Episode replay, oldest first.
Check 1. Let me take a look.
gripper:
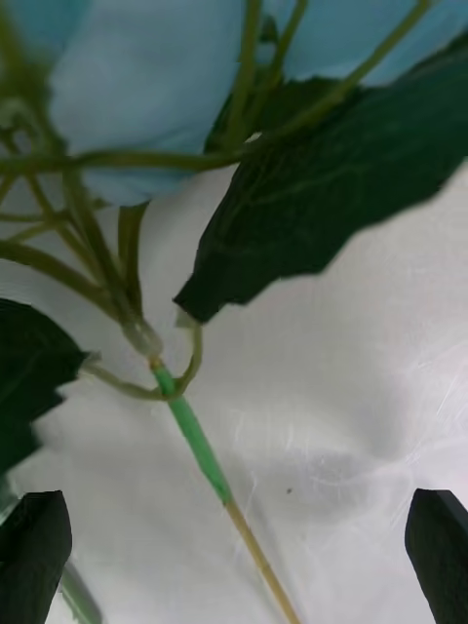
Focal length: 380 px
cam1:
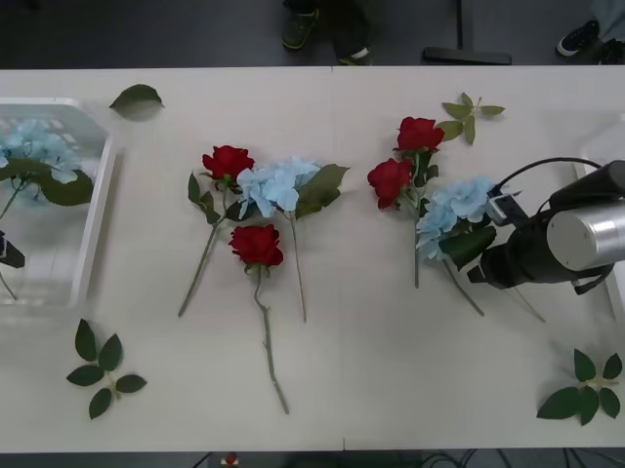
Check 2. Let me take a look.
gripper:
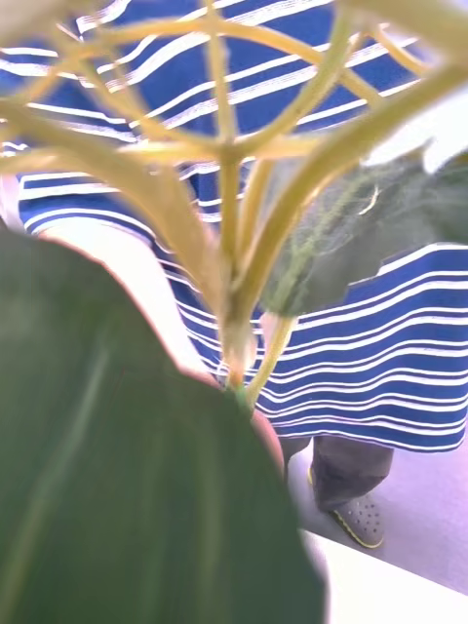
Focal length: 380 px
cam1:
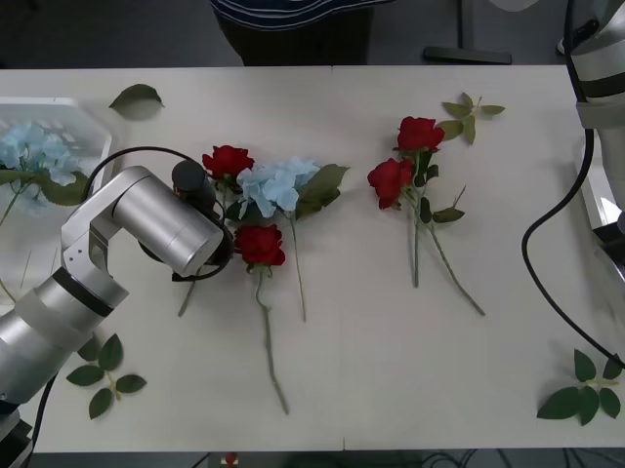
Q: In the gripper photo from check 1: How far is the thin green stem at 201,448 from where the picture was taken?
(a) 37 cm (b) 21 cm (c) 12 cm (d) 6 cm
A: (c)
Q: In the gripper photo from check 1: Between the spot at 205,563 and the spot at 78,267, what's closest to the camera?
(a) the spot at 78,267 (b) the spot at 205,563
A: (a)
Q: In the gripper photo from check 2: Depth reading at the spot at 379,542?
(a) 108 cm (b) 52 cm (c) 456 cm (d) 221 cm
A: (a)
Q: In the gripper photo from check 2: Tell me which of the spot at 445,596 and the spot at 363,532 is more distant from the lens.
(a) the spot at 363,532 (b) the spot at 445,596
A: (a)
